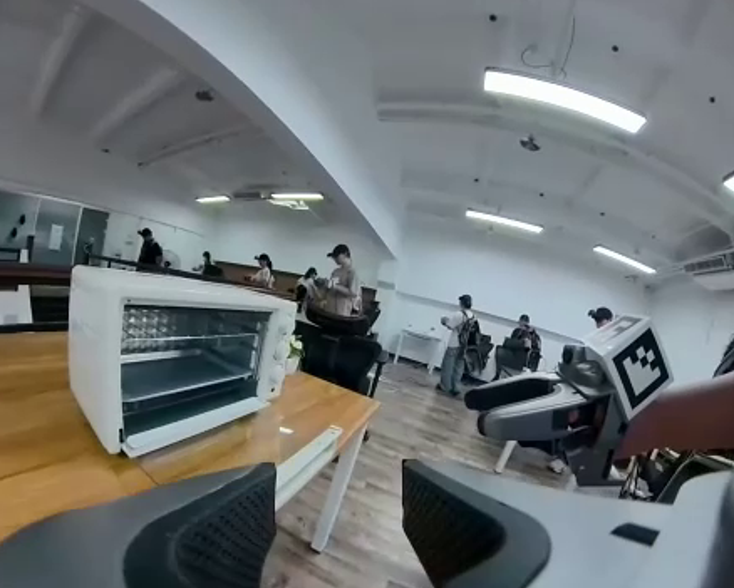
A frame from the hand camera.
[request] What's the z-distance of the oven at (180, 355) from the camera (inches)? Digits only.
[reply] 20.8
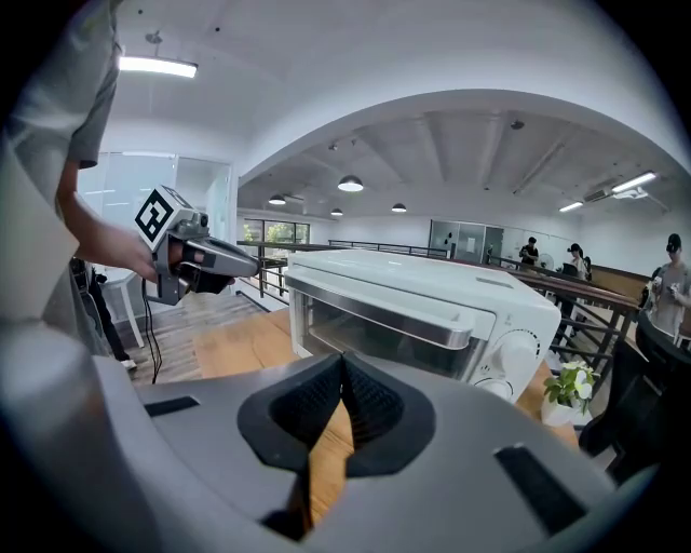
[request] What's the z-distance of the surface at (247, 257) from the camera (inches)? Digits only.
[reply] 8.5
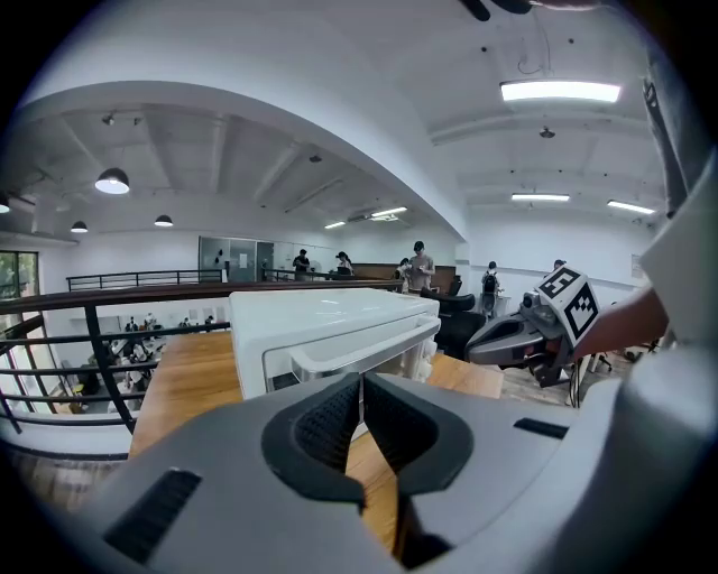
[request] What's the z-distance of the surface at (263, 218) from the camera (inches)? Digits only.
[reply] 195.6
